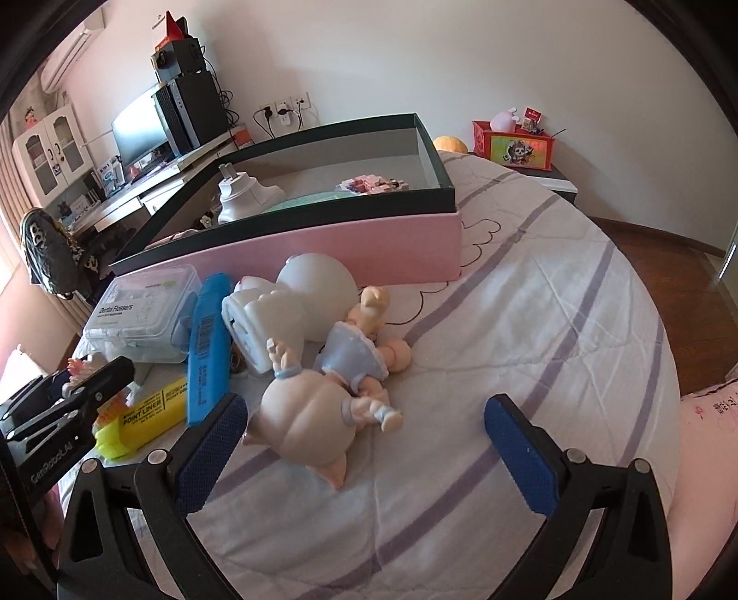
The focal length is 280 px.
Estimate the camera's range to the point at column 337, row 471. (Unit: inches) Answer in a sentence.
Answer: Seen from the camera, the point at column 337, row 471 lies at a depth of 4.0 in.
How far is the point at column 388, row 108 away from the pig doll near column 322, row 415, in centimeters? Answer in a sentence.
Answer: Going straight from the point at column 388, row 108 to the pig doll near column 322, row 415 covers 134.6 cm.
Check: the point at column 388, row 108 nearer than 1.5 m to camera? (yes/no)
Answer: Yes.
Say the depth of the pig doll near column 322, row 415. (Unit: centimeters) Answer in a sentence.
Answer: Seen from the camera, the pig doll near column 322, row 415 lies at a depth of 9.5 cm.
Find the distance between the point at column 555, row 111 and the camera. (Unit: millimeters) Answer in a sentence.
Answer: From where the picture was taken, the point at column 555, row 111 is about 839 mm away.
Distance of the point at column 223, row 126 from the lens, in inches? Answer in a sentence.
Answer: From where the picture was taken, the point at column 223, row 126 is about 40.0 in away.
